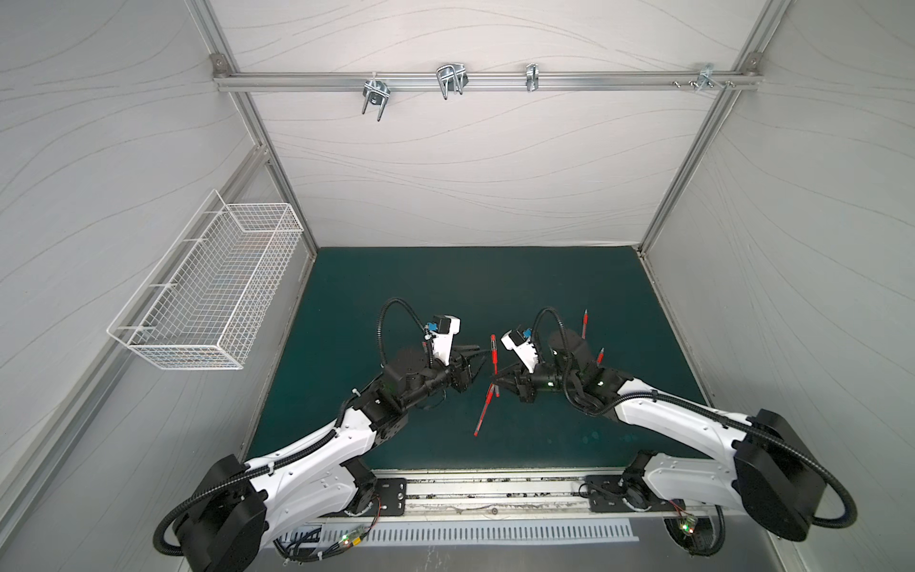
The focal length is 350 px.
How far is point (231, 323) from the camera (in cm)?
57.8
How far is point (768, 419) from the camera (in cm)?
45.3
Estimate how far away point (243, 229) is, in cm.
82.3
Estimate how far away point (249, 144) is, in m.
0.923
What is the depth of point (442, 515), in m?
0.734
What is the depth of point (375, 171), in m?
1.035
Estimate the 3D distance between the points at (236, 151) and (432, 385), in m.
0.746
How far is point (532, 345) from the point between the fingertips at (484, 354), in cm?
10.5
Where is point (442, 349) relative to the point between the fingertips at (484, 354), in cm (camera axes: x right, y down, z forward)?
-8.6, -2.6, -7.5
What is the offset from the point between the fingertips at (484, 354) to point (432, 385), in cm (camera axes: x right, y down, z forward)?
-10.3, 3.8, -9.4
